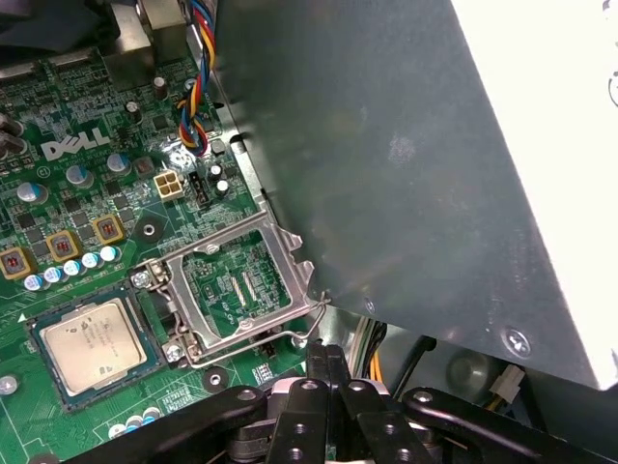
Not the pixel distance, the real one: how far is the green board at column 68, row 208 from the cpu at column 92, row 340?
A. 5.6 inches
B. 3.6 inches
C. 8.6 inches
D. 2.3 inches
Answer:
D
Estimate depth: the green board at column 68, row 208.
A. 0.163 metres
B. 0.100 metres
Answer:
A
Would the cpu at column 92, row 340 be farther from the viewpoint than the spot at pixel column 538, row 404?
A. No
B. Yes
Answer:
A
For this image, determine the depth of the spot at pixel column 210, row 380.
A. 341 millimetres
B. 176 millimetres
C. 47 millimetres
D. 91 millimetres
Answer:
B
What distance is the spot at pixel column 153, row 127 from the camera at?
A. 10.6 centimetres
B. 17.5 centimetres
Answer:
B
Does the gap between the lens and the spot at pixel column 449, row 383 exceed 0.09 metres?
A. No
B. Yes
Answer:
B
